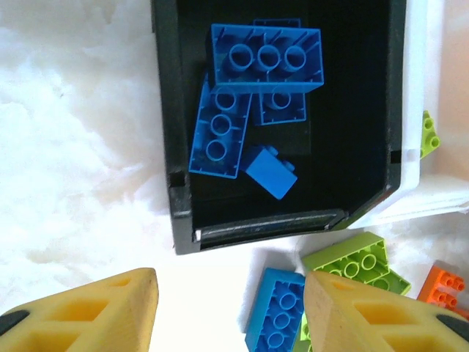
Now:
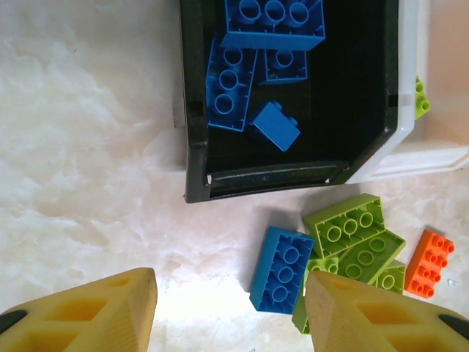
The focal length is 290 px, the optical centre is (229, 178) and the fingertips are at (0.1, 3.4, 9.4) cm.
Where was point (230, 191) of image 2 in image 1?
[222, 241]
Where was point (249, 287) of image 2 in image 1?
[245, 327]
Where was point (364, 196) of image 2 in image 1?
[367, 236]
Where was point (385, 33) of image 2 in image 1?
[387, 85]
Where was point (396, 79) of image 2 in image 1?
[399, 134]
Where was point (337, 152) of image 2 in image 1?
[337, 200]
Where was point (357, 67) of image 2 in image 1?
[358, 115]
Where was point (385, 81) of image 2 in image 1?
[388, 136]
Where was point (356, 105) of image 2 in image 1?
[357, 155]
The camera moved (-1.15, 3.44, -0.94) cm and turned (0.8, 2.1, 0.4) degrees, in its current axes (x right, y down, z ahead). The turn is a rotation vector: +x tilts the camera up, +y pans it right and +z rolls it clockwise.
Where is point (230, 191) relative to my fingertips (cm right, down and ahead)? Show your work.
In image 1: (222, 241)
Lens distortion: small
With the camera's turn undone = (222, 241) rotated by (-0.8, -2.1, -0.4) degrees = (212, 245)
Disparity in y = 245 - 191 = 54 px
Pixels from centre = 245 - 178 = 67 px
Depth = (focal length * move down - pixels from centre * move ahead) / disparity = (290 * 3.44 - 67 * (-0.94)) / 54 = (997.6 - (-62.98)) / 54 = 1060.58 / 54 = 19.6 cm
Right of the camera = (x - centre x) * depth / focal length = (230 - 229) * 19.6 / 290 = 0.1 cm
Down from the camera = (y - centre y) * depth / focal length = (191 - 178) * 19.6 / 290 = 0.9 cm
Offset = (right, down, depth) - fingertips = (0.1, 0.9, 19.6) - (0.1, 3.4, 9.4) = (0.0, -2.5, 10.2) cm
Would the fingertips close on that exact spot? no
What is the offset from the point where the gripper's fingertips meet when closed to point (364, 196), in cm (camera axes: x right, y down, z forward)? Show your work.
In image 1: (367, 236)
Lens distortion: small
With the camera's turn undone = (367, 236) rotated by (-0.8, -2.1, -0.4) degrees = (355, 238)
Disparity in y = 238 - 196 = 42 px
Pixels from centre = 238 - 178 = 60 px
Depth = (focal length * move down - pixels from centre * move ahead) / disparity = (290 * 3.44 - 60 * (-0.94)) / 42 = (997.6 - (-56.4)) / 42 = 1054 / 42 = 25.1 cm
Right of the camera = (x - centre x) * depth / focal length = (364 - 229) * 25.1 / 290 = 11.7 cm
Down from the camera = (y - centre y) * depth / focal length = (196 - 178) * 25.1 / 290 = 1.6 cm
Offset = (right, down, depth) - fingertips = (11.7, 1.6, 25.1) - (0.1, 3.4, 9.4) = (11.6, -1.8, 15.7) cm
Would the fingertips close on that exact spot? no
